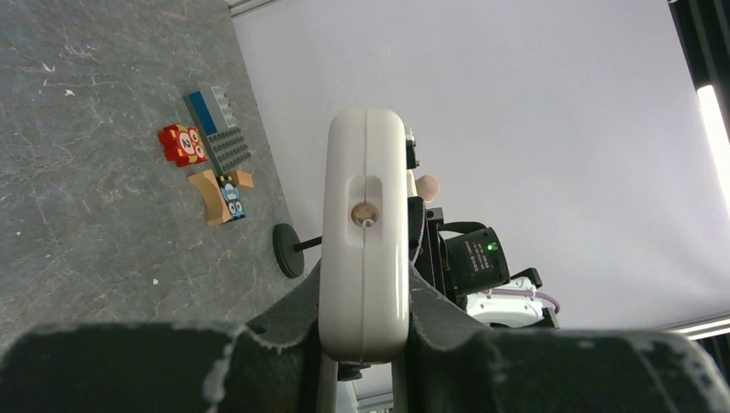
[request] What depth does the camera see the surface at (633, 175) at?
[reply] 81.8 centimetres.
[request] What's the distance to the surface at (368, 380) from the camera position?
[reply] 92.3 centimetres.
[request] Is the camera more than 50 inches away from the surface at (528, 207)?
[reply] Nope.
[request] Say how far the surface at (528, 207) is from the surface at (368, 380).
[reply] 57.3 centimetres.
